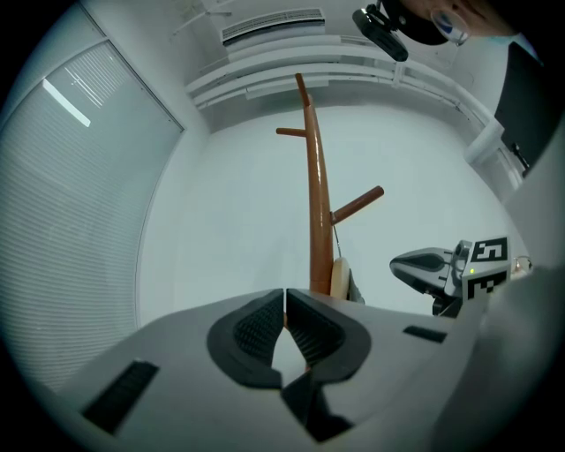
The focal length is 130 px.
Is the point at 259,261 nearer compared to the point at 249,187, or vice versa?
the point at 259,261

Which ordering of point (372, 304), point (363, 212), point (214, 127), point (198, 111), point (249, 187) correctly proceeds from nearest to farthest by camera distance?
point (372, 304)
point (363, 212)
point (249, 187)
point (198, 111)
point (214, 127)

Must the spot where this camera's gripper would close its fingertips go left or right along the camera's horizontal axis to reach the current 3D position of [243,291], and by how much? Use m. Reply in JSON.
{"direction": "left", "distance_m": 0.192}

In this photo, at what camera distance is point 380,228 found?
1.794 feet

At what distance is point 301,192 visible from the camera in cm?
68.1

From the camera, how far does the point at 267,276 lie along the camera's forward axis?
57.5 cm

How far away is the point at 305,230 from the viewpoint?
61.5 centimetres

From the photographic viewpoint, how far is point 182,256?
666mm

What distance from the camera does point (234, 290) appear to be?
574 mm

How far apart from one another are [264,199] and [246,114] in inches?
40.77

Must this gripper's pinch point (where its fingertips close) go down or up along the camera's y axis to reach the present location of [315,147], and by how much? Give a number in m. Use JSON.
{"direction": "up", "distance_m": 0.161}

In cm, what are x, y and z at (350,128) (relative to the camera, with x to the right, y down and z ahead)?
(47.8, -68.8, 77.1)

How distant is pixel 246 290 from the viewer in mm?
567

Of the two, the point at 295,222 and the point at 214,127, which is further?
the point at 214,127

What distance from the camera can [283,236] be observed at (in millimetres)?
624

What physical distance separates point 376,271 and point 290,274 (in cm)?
38.4

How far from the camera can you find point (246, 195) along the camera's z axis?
73.1cm

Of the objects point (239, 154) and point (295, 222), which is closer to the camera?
point (295, 222)

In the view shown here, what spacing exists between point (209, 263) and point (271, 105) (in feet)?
4.716

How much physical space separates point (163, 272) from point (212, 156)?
87.7cm

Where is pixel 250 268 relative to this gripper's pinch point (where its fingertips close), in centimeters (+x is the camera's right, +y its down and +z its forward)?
(-16.1, 15.4, 48.8)

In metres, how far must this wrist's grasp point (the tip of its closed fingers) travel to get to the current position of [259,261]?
0.520

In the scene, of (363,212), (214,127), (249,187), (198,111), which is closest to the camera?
(363,212)

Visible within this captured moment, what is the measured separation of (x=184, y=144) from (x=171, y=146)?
0.113m

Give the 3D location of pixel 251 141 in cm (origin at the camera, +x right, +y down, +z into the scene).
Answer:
(-23.8, -62.2, 89.1)

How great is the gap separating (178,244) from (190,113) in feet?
3.453

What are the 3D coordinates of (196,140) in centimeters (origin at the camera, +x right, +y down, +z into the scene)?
(-71.9, -69.8, 88.6)
